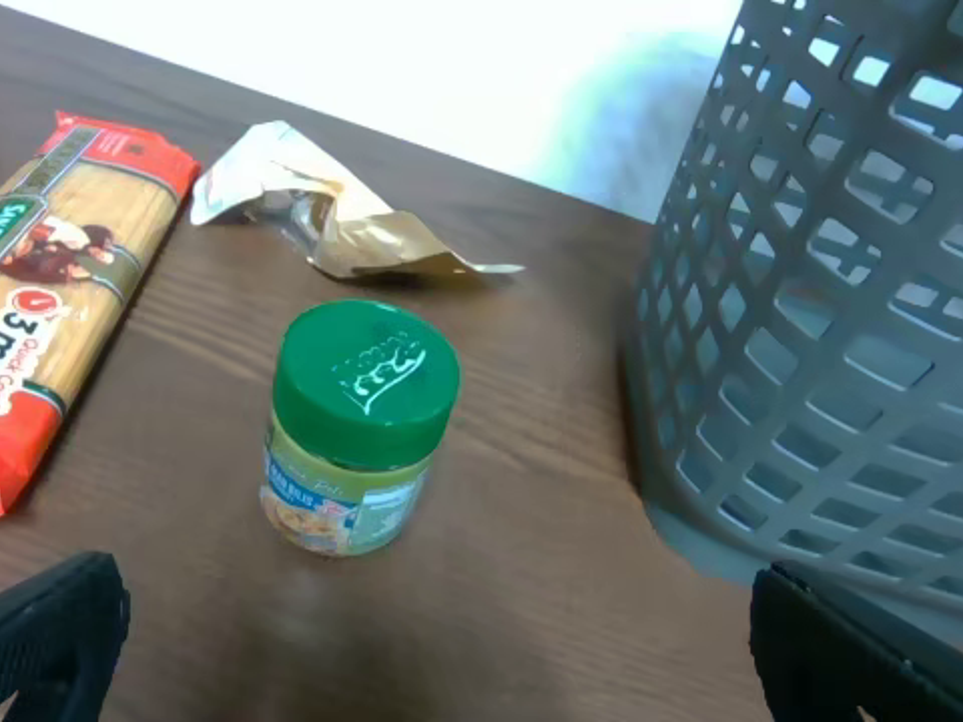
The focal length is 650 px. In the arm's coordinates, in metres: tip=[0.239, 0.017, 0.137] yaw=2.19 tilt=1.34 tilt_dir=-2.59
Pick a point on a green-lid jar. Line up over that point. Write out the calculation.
Green-lid jar: at (364, 430)
Where the gripper would land: below the picture
Gap right in the picture ≈ -0.005 m
Gap up in the picture ≈ 0.096 m
Picture right, in the arm's axes = (cos(yaw), sin(yaw)) = (cos(2.19), sin(2.19)) = (-0.580, 0.814)
Picture up, in the arm's axes = (-sin(yaw), cos(yaw)) = (-0.814, -0.580)
Move = gap right · picture right + gap up · picture up = -0.005 · (-0.580, 0.814) + 0.096 · (-0.814, -0.580) = (-0.075, -0.060) m
Goal = tip + move = (0.239, 0.017) + (-0.075, -0.060) = (0.164, -0.043) m
Length of the move = √((-0.075)² + (-0.060)²) = 0.096 m
Already lined up (within 0.02 m)? 0.096 ≥ 0.02, so no
